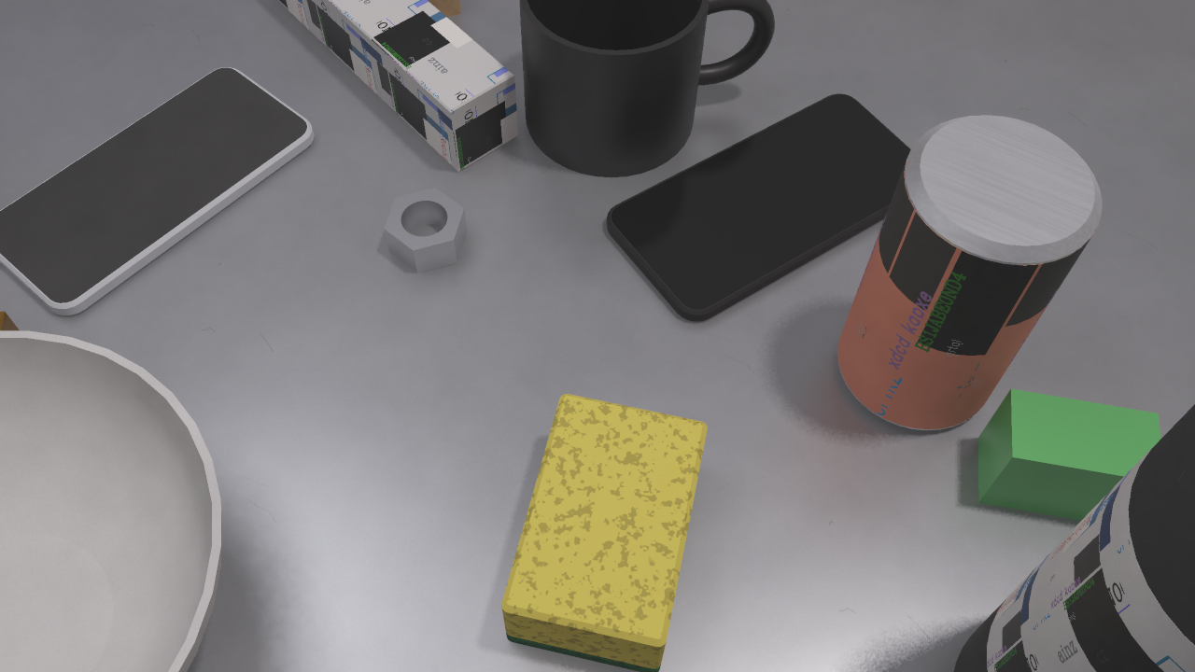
farther from camera (the phone seen at [147, 189] vs the sponge seen at [605, 534]) ... The phone
the can seen at [964, 267] z-depth ... 360 mm
lens-to-surface at [1084, 525] distance ... 303 mm
proximity winner the surface at [629, 5] vs the block seen at [1059, 453] ... The block seen at [1059, 453]
the surface at [963, 153] camera range ... 371 mm
the surface at [411, 76] camera depth ... 502 mm
the surface at [49, 525] camera range ... 416 mm
